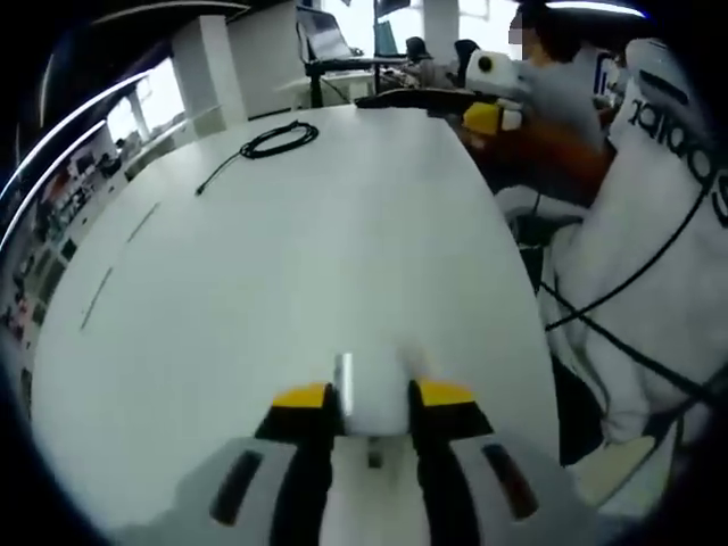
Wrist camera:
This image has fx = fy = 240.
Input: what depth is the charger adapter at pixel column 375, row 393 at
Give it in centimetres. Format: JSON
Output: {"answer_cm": 10.0}
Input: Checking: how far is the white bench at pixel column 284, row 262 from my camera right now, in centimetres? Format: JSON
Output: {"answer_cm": 19.5}
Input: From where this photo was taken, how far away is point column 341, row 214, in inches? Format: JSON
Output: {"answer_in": 9.0}
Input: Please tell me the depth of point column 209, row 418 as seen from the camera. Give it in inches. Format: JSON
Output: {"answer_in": 4.5}
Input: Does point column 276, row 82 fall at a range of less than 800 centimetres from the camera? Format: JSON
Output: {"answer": true}
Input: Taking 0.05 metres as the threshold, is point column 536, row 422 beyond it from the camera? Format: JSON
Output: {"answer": true}
